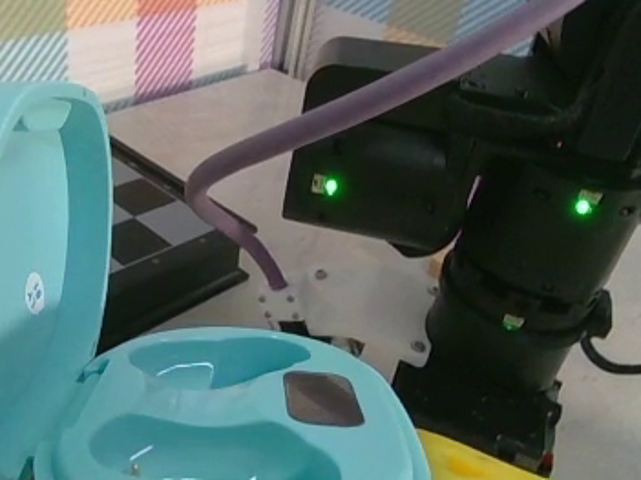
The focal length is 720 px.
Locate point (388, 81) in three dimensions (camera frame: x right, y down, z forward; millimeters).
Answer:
(18, -44, 199)

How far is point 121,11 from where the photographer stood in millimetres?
687

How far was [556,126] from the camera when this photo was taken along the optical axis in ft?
0.764

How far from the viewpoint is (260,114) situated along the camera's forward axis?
75.2 centimetres

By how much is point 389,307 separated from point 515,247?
0.080 metres

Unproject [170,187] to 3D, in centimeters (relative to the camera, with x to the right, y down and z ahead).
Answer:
(-10.8, -3.8, 50.6)

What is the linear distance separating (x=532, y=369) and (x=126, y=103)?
1.886 feet

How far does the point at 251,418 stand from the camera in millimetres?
76

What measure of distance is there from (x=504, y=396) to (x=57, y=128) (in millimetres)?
255

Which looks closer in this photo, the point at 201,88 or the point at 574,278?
the point at 574,278

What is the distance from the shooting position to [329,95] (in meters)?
0.245

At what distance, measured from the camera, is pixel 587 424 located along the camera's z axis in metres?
0.450

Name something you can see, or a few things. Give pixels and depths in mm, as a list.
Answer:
- teal charging case (221, 473): 73 mm

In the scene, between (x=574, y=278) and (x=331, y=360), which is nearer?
(x=331, y=360)

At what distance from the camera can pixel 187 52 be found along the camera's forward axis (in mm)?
793

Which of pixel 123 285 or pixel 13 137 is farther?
pixel 123 285

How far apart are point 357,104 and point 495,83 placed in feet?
0.229

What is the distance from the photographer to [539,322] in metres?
0.281
